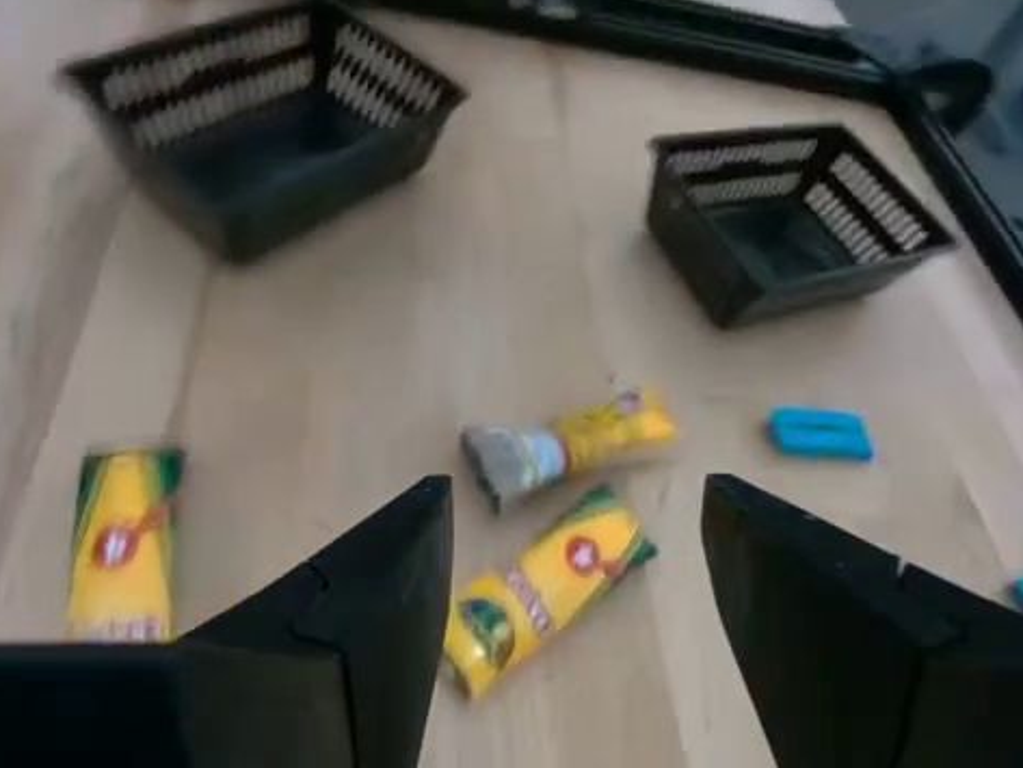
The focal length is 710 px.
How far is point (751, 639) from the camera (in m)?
0.089
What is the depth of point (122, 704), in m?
0.036
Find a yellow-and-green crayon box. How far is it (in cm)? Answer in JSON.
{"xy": [128, 479], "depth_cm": 23.8}
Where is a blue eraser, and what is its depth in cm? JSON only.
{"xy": [812, 431], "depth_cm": 34.3}
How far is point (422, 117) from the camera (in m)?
0.344
